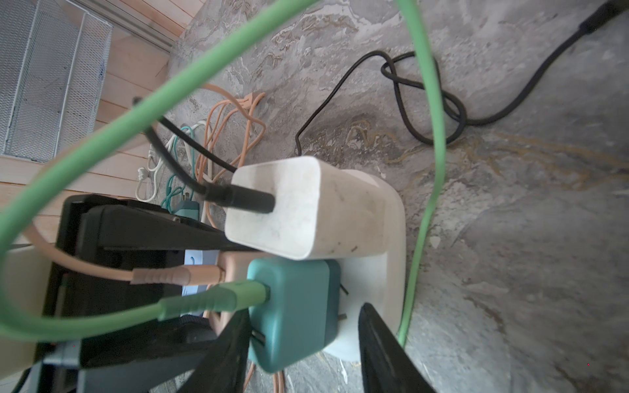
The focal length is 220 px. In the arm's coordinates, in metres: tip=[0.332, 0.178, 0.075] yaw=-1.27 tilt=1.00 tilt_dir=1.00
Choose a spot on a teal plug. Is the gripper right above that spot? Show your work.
Teal plug: at (295, 321)
Spot straight below the gripper: (296, 317)
Gap right in the picture ≈ 0.003 m
Gap up in the picture ≈ -0.001 m
Picture right, in the arm's axes = (cos(yaw), sin(yaw)) = (cos(-1.27), sin(-1.27)) = (0.296, -0.955)
Picture up, in the arm's axes = (-sin(yaw), cos(yaw)) = (0.955, 0.296)
Move = gap right × picture right + gap up × picture up = 0.003 × (0.296, -0.955) + (-0.001) × (0.955, 0.296) = (0.000, -0.003) m
Target = tip + move = (0.332, 0.178) + (0.000, -0.003) = (0.332, 0.175) m
Length of the move = √(0.000² + (-0.003)²) = 0.003 m
Lined up (within 0.02 m)? 0.003 < 0.02, so yes
